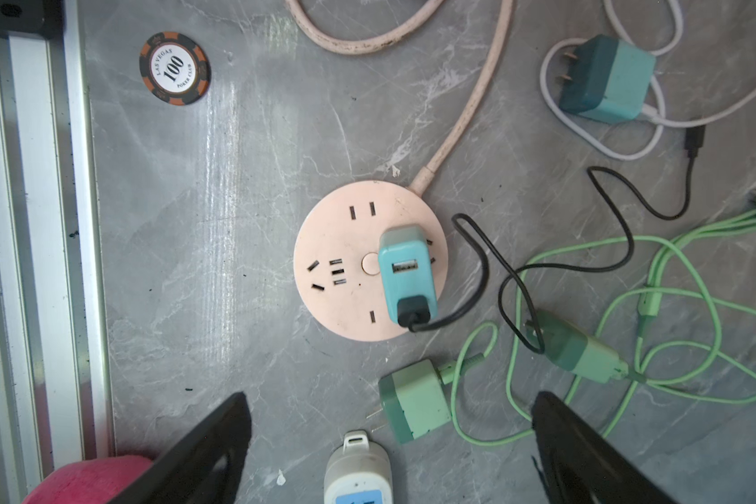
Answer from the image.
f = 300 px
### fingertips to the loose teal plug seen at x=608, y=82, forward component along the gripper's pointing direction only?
~15.4 centimeters.

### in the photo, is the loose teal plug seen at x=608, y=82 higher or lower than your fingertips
Higher.

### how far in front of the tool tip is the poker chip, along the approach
~14.9 centimeters.

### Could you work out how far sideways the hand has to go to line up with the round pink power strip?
Left: 3.2 centimeters.

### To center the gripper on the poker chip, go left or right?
Left.

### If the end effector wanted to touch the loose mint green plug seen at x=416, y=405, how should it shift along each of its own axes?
Right: 1.6 centimeters / down: 11.1 centimeters / forward: 8.2 centimeters.

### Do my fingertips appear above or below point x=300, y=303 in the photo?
Below.

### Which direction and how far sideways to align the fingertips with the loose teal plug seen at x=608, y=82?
Right: 13.8 centimeters.

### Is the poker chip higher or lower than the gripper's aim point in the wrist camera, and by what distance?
Up: 9.2 centimeters.

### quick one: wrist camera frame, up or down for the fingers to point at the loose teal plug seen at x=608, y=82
Up.

